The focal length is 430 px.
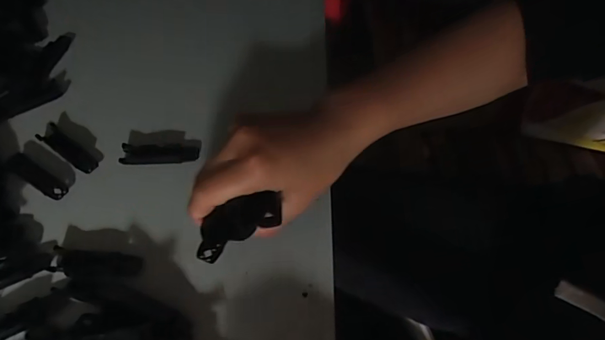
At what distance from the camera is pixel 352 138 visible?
299mm

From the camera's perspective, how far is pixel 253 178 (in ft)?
0.86

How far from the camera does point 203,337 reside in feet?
0.92

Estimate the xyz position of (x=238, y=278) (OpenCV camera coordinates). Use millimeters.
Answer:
(-47, 79, 307)

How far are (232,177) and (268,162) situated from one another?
2.4 cm

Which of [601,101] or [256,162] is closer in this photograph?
[256,162]

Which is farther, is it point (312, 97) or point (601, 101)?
point (601, 101)

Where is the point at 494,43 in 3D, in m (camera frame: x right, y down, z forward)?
(0.144, -0.095, 0.334)

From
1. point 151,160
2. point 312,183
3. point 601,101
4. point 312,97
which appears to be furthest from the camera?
point 601,101

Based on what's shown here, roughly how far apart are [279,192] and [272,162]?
0.073 feet

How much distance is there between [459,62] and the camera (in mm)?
330

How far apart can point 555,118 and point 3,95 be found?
727 mm

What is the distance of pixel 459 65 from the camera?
12.95 inches

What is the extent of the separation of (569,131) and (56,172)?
716 millimetres

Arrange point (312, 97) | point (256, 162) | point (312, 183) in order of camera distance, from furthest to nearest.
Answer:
point (312, 97)
point (312, 183)
point (256, 162)

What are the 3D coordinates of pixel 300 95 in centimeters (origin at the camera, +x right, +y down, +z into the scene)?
(-0.2, -8.1, 46.5)

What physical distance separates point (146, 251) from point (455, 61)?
10.72 inches

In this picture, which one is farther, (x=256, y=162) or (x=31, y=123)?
(x=31, y=123)

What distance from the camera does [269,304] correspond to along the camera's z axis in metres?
0.30

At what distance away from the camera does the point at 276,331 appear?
29.1cm

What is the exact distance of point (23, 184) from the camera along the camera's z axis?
341mm

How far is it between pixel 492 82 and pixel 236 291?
9.95 inches

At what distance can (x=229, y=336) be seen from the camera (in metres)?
0.28
